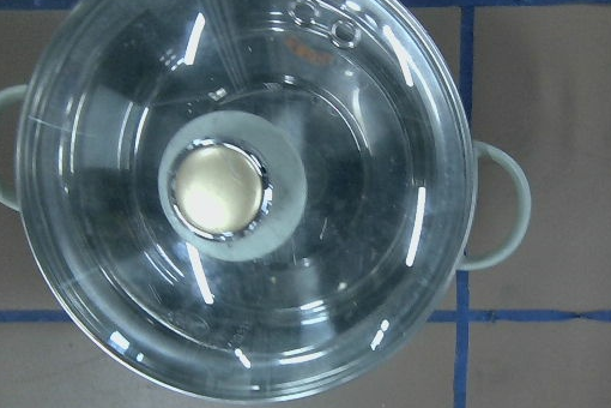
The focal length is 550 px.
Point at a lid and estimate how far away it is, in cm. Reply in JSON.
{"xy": [244, 153], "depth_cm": 23.4}
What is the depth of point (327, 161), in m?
0.373
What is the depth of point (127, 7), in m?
0.296
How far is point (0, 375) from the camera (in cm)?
44.7
